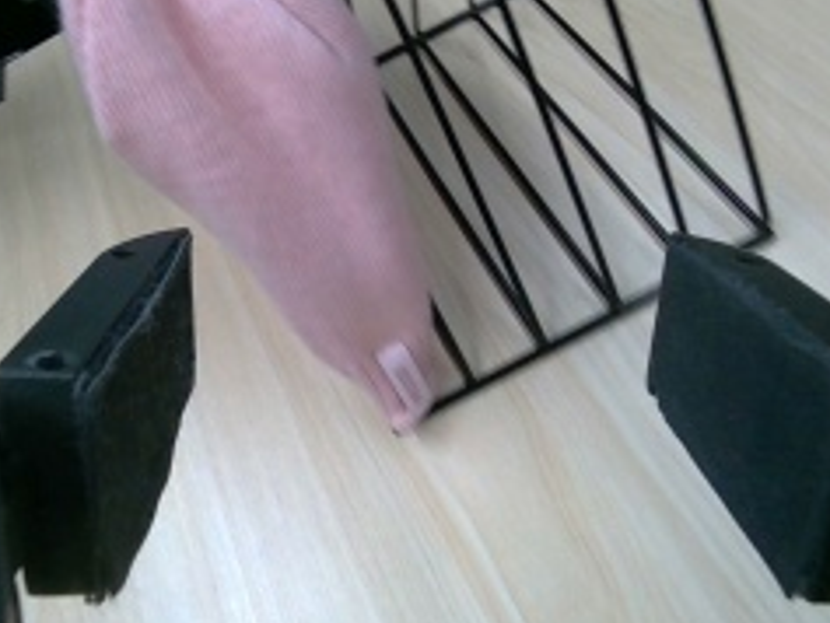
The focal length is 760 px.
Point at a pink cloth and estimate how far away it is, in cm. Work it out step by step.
Pixel: (211, 33)
Opposite edges: (147, 176), (346, 10)
Size in pixels = √((346 − 147)² + (176 − 10)²) = 259 px
Actual size ≈ 6.8 cm
Distance from the camera = focal length × actual size ÷ size in pixels = 760 × 6.8 ÷ 259 = 20.0 cm
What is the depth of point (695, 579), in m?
0.234
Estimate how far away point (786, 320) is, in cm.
7.7
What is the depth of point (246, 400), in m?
0.315
